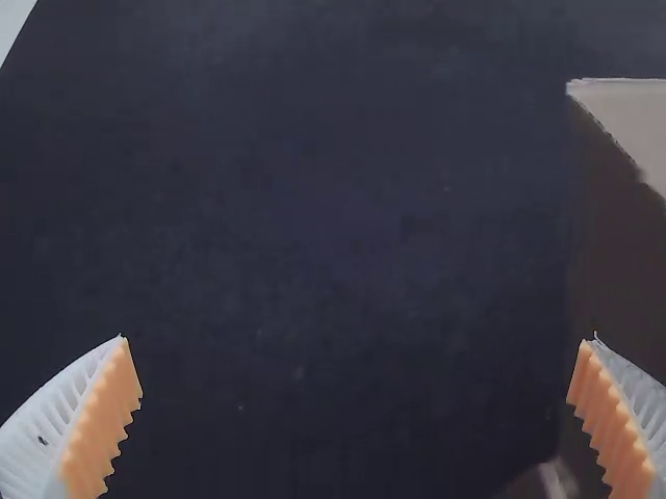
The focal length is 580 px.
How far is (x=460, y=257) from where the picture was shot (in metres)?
0.341

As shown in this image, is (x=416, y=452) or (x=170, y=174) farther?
(x=170, y=174)

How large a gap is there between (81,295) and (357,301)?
172 mm

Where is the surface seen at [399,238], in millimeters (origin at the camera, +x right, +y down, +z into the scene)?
(24, -13, 348)

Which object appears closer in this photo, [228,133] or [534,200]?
[534,200]

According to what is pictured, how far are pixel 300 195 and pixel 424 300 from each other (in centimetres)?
10.6

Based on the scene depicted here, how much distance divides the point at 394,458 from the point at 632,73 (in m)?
0.421

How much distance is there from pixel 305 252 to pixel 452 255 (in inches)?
3.44

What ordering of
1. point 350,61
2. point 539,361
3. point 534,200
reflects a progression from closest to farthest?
point 539,361 < point 534,200 < point 350,61

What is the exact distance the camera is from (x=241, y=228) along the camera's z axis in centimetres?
35.0

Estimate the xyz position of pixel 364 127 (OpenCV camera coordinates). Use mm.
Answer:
(4, -95, 403)

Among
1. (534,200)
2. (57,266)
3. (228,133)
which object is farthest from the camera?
(228,133)

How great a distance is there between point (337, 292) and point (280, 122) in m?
0.150

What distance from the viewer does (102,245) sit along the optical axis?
340 mm

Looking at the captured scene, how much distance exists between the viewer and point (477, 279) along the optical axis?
333 mm

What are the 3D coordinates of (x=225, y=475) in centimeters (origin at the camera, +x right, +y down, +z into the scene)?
(-6.7, 10.8, 26.3)

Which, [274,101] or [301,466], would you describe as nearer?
[301,466]

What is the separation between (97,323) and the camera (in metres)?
0.308

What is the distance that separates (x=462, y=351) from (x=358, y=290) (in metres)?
0.069

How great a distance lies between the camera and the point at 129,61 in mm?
456

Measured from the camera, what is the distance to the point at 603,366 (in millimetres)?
120

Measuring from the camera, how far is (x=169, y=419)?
10.98 inches

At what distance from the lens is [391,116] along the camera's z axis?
0.410 metres
